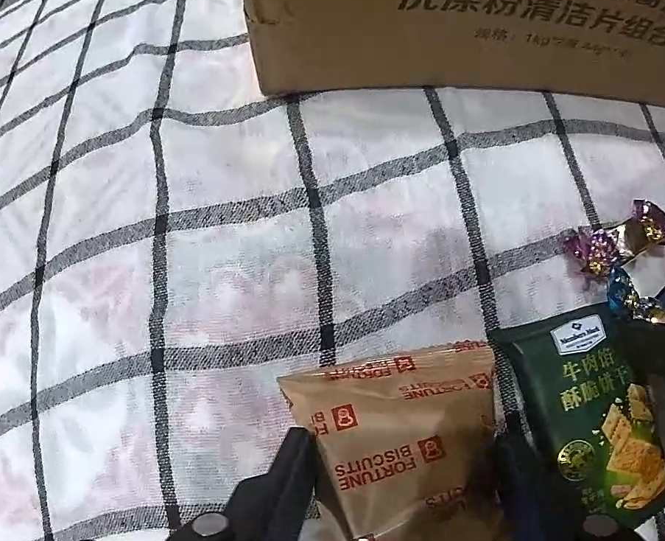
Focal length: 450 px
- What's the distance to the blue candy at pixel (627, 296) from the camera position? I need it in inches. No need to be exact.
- 5 in
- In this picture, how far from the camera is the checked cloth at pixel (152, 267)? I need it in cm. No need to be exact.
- 16 cm
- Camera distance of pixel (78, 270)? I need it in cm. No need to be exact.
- 16 cm
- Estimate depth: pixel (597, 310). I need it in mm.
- 138 mm
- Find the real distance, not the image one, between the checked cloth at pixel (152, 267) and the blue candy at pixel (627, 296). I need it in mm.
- 173 mm
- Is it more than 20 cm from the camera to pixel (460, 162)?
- No
